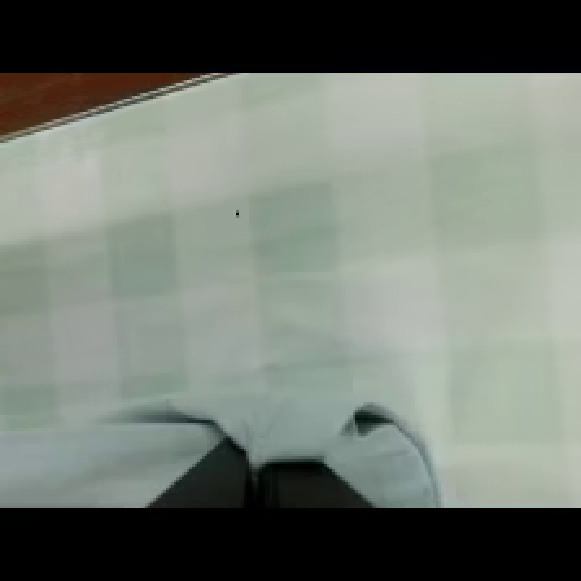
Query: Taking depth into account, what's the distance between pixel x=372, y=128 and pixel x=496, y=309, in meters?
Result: around 0.089 meters
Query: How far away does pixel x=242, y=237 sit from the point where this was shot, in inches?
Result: around 10.5 inches
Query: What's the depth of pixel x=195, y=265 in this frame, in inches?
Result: around 10.9 inches
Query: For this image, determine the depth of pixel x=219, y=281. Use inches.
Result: around 10.7 inches
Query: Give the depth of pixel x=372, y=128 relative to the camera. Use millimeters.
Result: around 245 millimeters
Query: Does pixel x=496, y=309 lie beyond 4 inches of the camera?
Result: yes
